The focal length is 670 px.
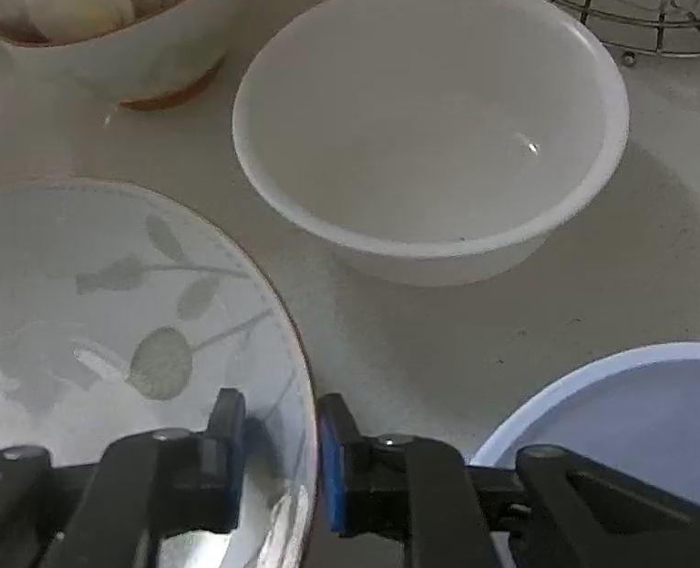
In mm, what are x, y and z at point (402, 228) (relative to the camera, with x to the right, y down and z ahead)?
(18, -18, 225)

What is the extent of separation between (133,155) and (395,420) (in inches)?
6.00

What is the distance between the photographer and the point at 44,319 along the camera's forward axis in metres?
0.19

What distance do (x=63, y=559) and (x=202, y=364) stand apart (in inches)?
4.31

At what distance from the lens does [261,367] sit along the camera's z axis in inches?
6.01

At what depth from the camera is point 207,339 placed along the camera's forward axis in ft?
0.55

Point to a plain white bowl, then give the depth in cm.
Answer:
(434, 131), 24.1 cm

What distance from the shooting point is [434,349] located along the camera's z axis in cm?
20.1

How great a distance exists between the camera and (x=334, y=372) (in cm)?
20.1

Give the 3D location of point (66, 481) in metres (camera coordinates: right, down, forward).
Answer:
(-0.038, 0.028, 0.085)

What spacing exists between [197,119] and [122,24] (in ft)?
0.21

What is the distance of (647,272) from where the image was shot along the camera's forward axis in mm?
204

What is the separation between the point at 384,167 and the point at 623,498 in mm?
175

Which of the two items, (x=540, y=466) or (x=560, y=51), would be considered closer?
(x=540, y=466)

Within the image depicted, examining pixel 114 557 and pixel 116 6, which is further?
pixel 116 6

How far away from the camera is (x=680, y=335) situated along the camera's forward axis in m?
0.19

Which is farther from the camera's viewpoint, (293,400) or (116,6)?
(116,6)

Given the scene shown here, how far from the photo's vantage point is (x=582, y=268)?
0.683 ft
